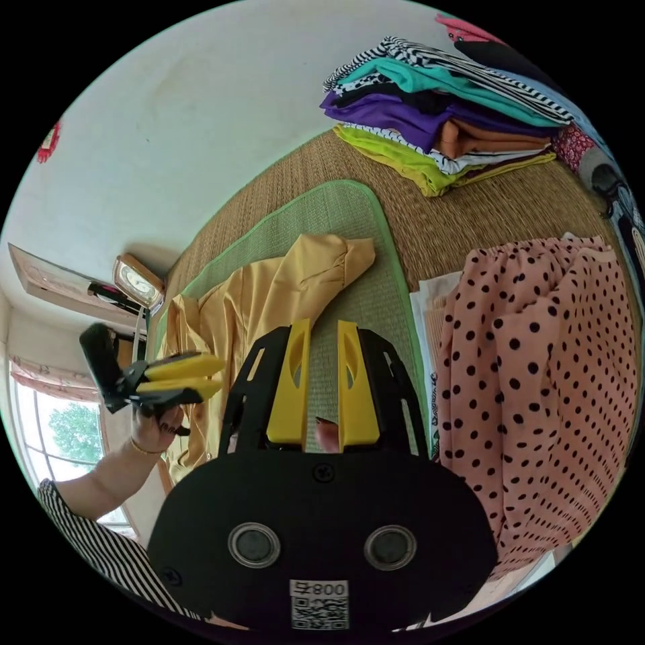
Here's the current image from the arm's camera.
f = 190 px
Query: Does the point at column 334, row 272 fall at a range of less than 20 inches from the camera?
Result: yes
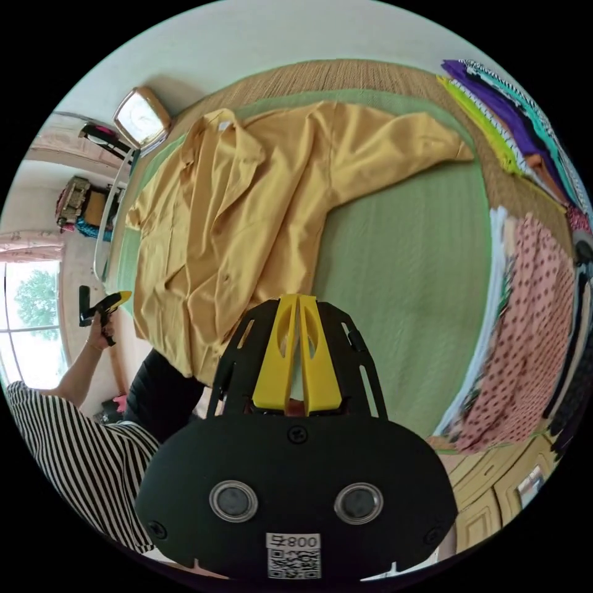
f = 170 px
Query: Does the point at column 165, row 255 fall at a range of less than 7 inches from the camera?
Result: no
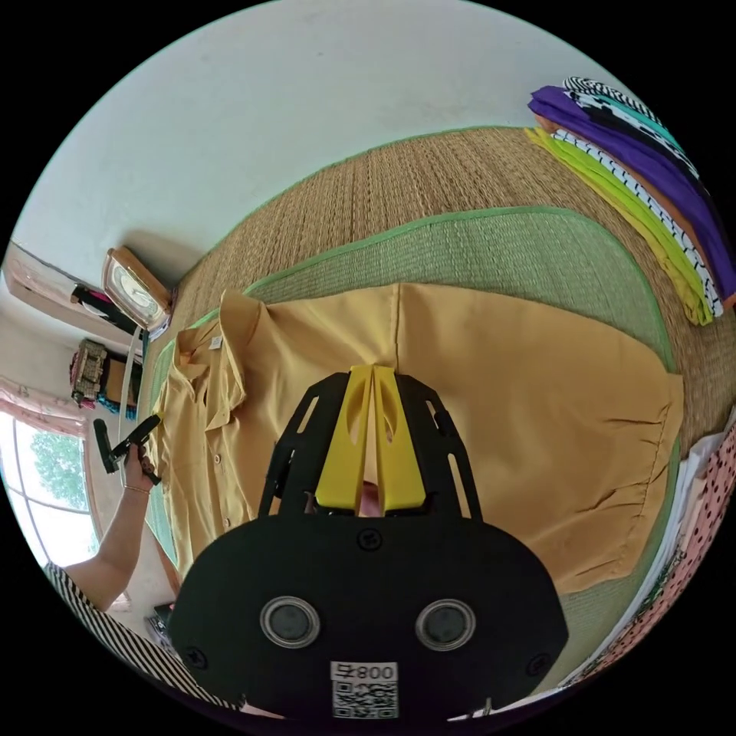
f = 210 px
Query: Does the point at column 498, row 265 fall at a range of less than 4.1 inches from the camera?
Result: no
